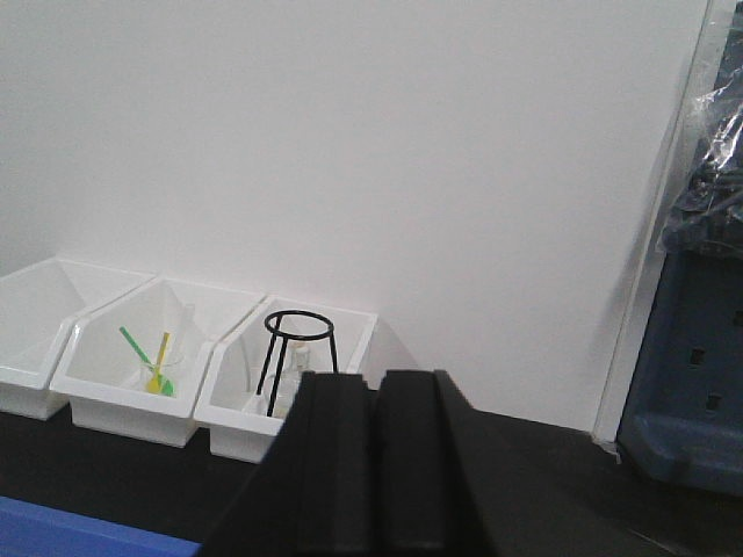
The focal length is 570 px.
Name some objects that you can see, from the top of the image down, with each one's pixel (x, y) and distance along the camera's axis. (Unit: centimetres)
- clear plastic bag: [706, 218]; 60.0 cm
- white plastic bin: [41, 304]; 78.0 cm
- black metal ring stand: [272, 323]; 72.2 cm
- clear plastic bottle: [300, 362]; 66.9 cm
- white plastic bin: [232, 376]; 64.8 cm
- white plastic bin: [103, 378]; 67.0 cm
- yellow plastic utensil: [154, 385]; 69.0 cm

